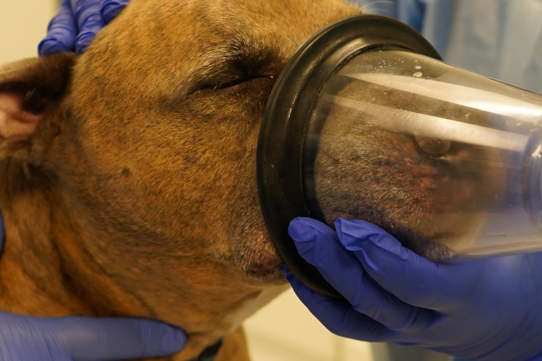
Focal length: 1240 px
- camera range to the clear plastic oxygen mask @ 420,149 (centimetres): 54.3
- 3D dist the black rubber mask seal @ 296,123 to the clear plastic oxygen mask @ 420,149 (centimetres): 6.0
